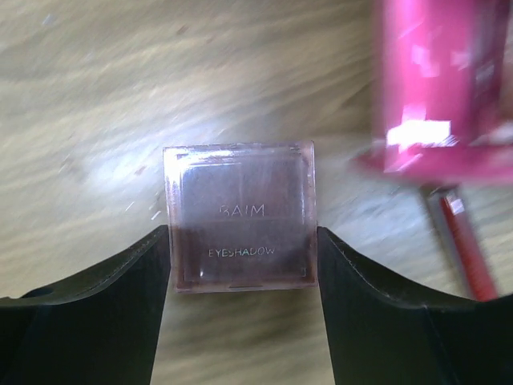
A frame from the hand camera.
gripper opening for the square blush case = 7 cm.
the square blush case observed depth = 14 cm.
